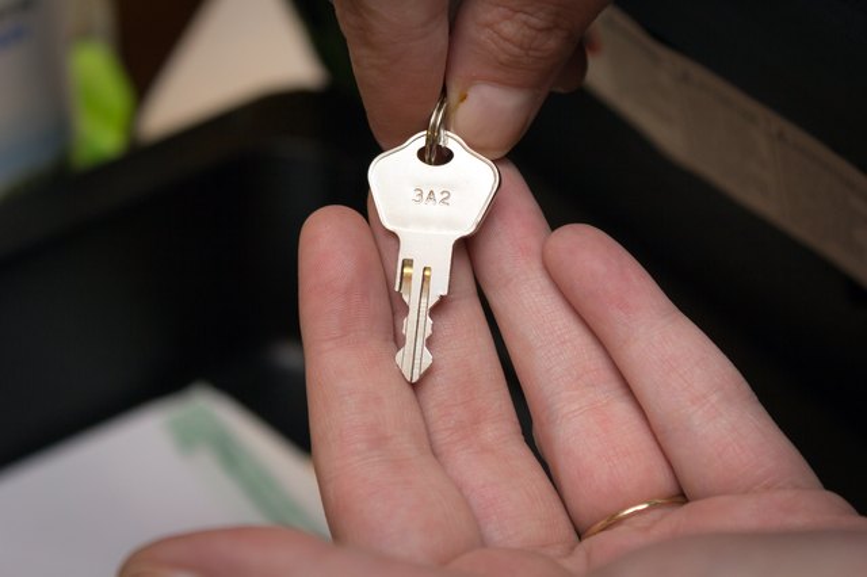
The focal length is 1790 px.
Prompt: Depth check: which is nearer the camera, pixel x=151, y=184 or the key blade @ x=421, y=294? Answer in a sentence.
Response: Between pixel x=151, y=184 and the key blade @ x=421, y=294, the one more in the foreground is the key blade @ x=421, y=294.

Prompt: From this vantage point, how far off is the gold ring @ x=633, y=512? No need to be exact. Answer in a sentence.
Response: The distance from the camera to the gold ring @ x=633, y=512 comes out to 31 cm.

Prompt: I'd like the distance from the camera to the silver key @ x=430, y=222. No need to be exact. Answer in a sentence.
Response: The silver key @ x=430, y=222 sits 33 cm from the camera.

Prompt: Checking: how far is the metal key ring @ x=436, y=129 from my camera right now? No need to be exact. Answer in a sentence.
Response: As far as I can tell, the metal key ring @ x=436, y=129 is 33 cm from the camera.

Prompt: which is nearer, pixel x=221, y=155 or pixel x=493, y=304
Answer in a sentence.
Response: From the camera's viewpoint, the closer of pixel x=221, y=155 and pixel x=493, y=304 is pixel x=493, y=304.

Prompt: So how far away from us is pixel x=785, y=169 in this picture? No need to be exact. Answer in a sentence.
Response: Pixel x=785, y=169 sits 36 cm from the camera.

